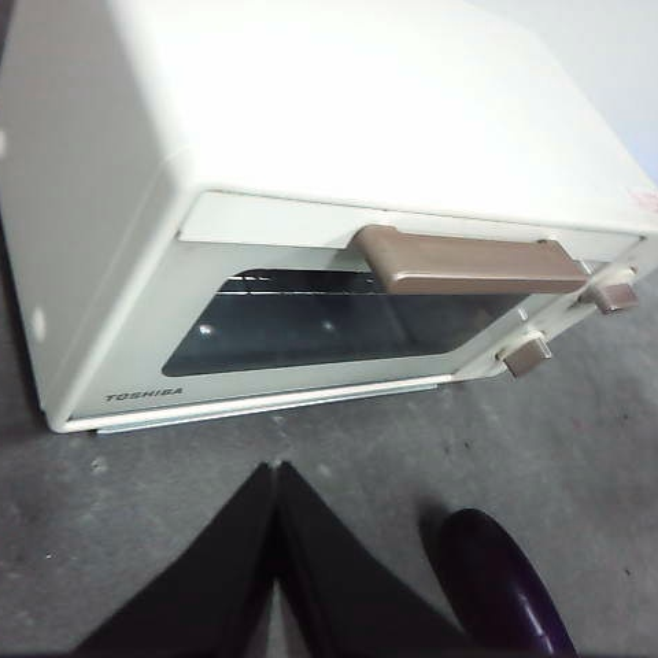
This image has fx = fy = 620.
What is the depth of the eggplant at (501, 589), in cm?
37.9
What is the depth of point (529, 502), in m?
0.492
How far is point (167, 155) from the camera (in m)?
0.189
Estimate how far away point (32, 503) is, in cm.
31.0
